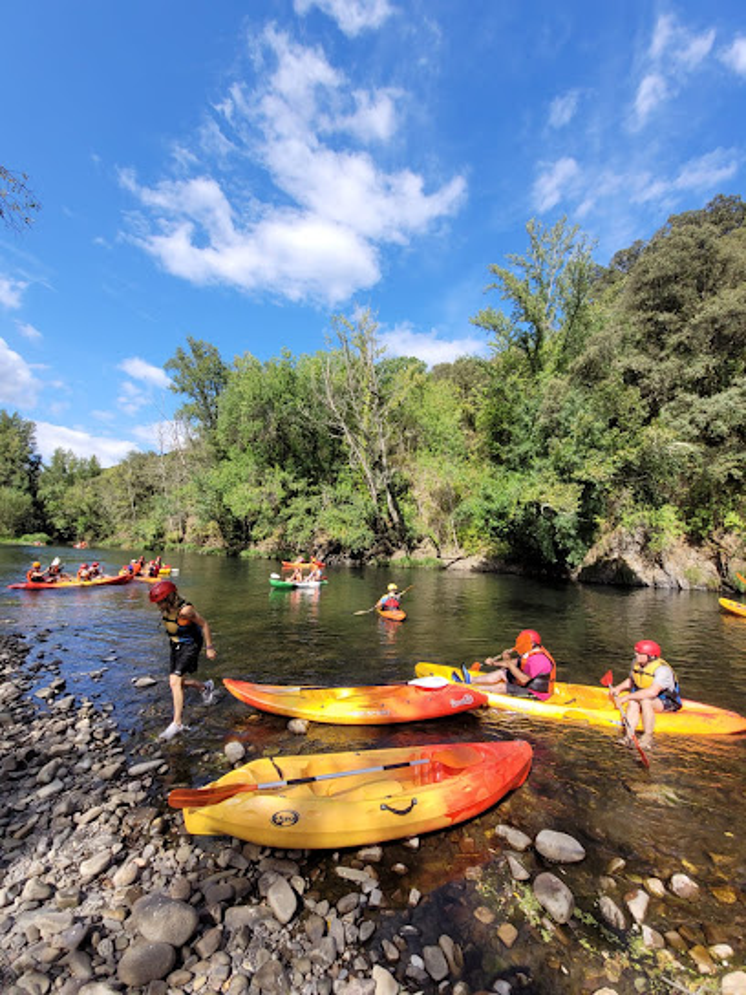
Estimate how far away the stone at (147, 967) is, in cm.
276.2
